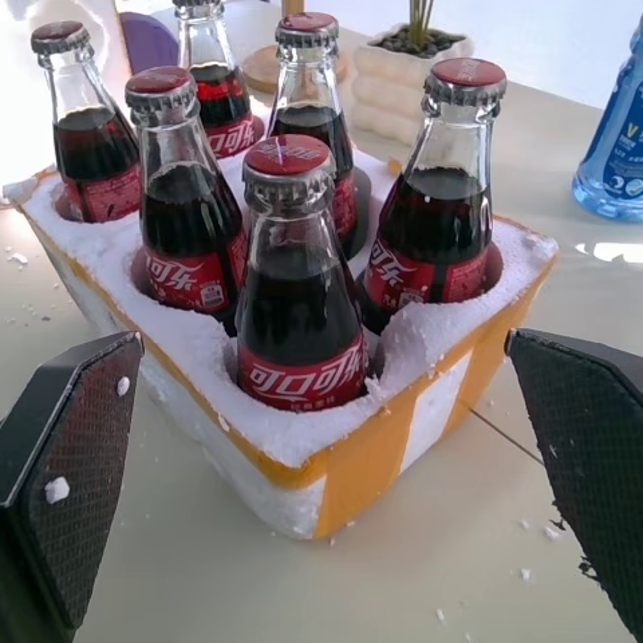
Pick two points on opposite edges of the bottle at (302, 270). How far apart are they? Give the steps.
Physical size ≈ 9.5 cm
Edge pixels: (302, 135), (302, 410)
Apparent size = 410 - 135 = 275 px
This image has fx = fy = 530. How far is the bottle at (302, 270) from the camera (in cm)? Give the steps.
Distance from the camera = focal length × physical size / apparent size = 530 × 9.5 / 275 = 18.3 cm
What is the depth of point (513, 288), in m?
0.216
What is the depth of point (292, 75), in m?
0.240
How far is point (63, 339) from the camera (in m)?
0.363
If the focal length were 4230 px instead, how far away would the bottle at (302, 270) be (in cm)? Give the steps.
Distance from the camera = focal length × physical size / apparent size = 4230 × 9.5 / 275 = 146.1 cm
